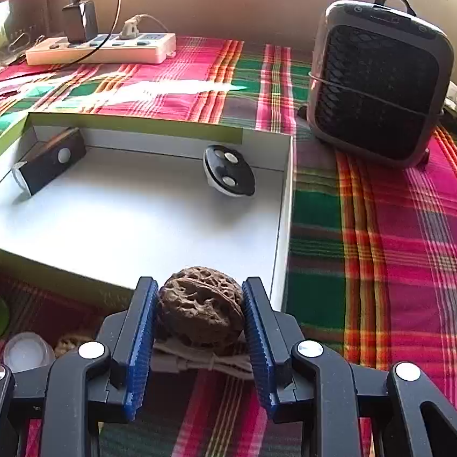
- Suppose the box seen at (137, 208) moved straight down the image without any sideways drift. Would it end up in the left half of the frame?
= yes
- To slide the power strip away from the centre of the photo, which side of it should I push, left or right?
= right
